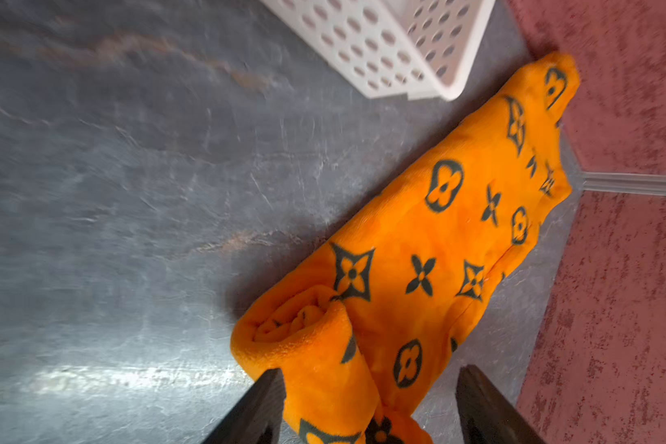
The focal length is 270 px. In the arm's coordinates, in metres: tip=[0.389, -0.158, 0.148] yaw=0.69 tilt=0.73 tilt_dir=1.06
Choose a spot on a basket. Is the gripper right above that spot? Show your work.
Basket: at (397, 36)
Going straight down, the gripper lands at: (249, 265)
Gap right in the picture ≈ 0.066 m
Gap up in the picture ≈ 0.132 m
Picture right, in the arm's axes = (cos(yaw), sin(yaw)) = (cos(0.69), sin(0.69)) = (0.771, 0.637)
Picture up, in the arm's axes = (-sin(yaw), cos(yaw)) = (-0.637, 0.771)
Move = gap right · picture right + gap up · picture up = 0.066 · (0.771, 0.637) + 0.132 · (-0.637, 0.771) = (-0.033, 0.144) m
Target = tip + move = (0.389, -0.158) + (-0.033, 0.144) = (0.356, -0.014) m
Distance to move = √((-0.033)² + 0.144²) = 0.148 m
Lined up (within 0.02 m)? 0.148 ≥ 0.02, so no
